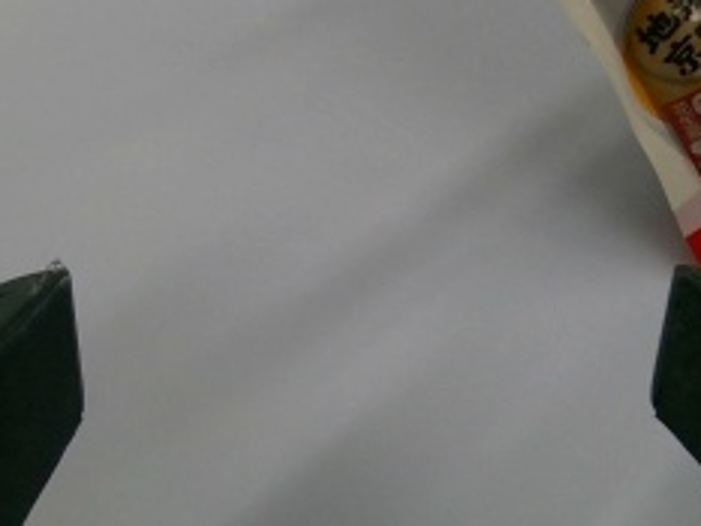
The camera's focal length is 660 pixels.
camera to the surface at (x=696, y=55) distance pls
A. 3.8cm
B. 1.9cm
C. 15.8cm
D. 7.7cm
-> C.
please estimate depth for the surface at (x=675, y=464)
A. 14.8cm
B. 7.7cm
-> A.
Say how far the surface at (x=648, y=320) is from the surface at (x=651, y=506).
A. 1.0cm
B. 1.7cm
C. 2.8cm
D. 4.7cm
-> D.
